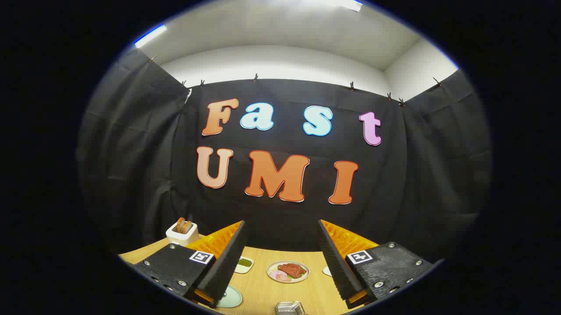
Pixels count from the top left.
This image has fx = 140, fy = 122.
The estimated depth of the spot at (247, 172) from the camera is 85.0 cm.
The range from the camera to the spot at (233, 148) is 87.1 cm.
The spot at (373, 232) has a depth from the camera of 78.8 cm.
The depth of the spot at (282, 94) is 91.5 cm.
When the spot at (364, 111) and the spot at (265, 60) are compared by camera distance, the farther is the spot at (265, 60).
